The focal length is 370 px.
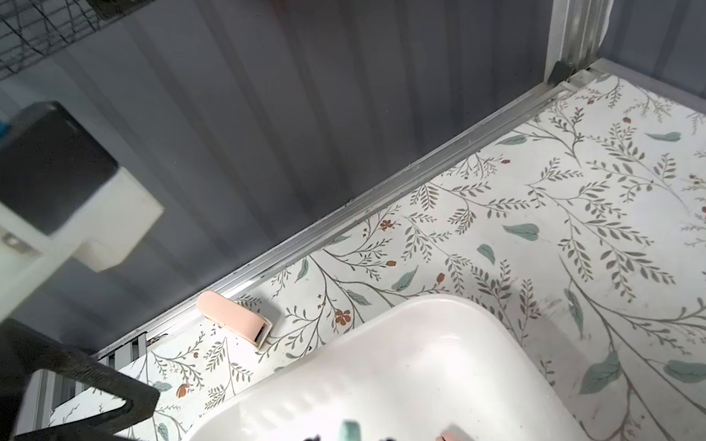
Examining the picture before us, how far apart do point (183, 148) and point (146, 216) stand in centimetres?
25.7

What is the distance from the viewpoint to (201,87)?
1.112 ft

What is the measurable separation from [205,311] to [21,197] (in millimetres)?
238

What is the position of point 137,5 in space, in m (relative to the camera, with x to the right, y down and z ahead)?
(-0.098, -0.091, 0.176)

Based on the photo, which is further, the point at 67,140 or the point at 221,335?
the point at 221,335

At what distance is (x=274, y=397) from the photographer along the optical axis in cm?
24.1

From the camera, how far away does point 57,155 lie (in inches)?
4.24

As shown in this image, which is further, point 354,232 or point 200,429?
point 354,232

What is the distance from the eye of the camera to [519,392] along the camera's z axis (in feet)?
0.690

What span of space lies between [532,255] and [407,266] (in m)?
0.110

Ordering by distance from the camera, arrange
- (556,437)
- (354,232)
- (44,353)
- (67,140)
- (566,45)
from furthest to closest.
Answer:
(566,45)
(354,232)
(556,437)
(44,353)
(67,140)

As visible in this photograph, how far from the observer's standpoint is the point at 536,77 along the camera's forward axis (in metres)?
0.500

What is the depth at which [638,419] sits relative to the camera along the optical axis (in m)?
0.227

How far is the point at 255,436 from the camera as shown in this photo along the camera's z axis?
256 millimetres

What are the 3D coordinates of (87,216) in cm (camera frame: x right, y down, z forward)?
(-8.2, -0.1, 11.4)

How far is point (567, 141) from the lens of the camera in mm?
387

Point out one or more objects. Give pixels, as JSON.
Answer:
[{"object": "white tray", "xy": [442, 301]}]

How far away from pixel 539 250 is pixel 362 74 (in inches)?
9.34
